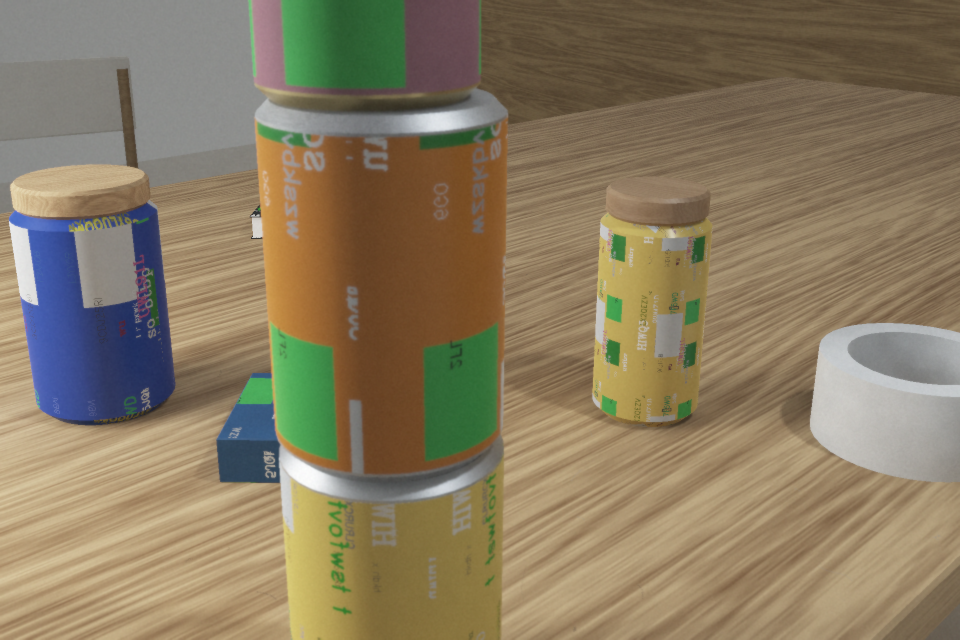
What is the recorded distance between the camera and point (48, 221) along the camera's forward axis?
1.851ft

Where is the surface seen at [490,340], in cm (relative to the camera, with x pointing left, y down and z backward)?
(-0.3, 0.6, -32.3)

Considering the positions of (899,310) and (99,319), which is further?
(899,310)

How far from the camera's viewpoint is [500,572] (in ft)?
1.193

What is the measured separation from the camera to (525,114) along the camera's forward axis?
5546 millimetres

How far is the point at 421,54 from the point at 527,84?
532.5cm

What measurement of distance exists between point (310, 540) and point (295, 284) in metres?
0.085

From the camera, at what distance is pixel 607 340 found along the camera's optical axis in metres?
0.600

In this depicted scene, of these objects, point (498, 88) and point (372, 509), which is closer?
point (372, 509)

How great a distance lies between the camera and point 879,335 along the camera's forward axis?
0.619m

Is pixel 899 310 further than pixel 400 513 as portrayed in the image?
Yes

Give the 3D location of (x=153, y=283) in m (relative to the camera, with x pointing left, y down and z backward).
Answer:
(0.183, -0.020, -0.601)

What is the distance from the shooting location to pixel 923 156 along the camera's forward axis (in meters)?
1.328

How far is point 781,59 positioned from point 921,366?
3.603m

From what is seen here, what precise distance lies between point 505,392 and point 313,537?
327mm

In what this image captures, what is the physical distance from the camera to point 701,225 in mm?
576

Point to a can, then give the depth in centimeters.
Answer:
(385, 284), 29.6 centimeters

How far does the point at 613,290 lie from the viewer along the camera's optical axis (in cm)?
58.7
